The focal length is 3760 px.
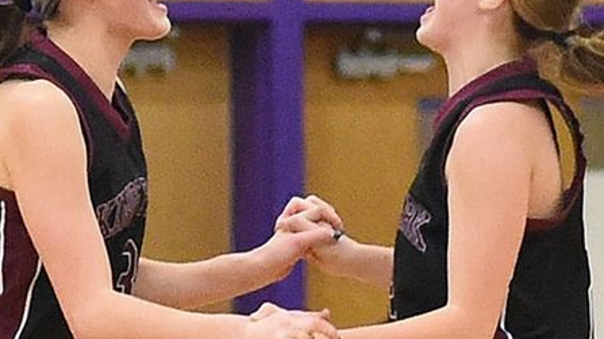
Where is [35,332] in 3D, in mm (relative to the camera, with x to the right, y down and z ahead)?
(-353, 217, 4975)

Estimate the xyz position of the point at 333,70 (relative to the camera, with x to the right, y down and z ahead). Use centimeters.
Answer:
(9, -29, 1118)

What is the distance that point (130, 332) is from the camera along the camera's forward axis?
4859 millimetres

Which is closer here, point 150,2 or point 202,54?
point 150,2

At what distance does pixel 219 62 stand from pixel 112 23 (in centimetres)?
600

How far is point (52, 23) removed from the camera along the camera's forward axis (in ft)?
17.2

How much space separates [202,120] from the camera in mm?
11153

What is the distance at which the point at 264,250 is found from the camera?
5.86m

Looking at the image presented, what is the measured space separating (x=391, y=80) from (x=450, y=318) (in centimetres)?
636

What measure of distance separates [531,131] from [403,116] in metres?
6.23

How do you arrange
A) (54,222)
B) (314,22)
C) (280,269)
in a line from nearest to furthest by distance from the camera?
(54,222)
(280,269)
(314,22)

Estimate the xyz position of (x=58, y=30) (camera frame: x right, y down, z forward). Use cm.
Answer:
(-34, -19, 523)

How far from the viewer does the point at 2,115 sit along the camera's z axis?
193 inches

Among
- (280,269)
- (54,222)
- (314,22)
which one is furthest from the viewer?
(314,22)

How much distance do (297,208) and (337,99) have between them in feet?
17.0

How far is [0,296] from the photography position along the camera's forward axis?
4.95 m

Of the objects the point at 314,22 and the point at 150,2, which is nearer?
the point at 150,2

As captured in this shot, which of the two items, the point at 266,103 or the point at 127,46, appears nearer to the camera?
the point at 127,46

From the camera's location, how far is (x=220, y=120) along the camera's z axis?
36.7 ft

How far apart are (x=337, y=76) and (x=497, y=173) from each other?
247 inches

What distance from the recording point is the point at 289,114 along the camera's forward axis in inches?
415

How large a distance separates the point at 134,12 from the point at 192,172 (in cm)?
588

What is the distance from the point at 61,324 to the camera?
5.00 m
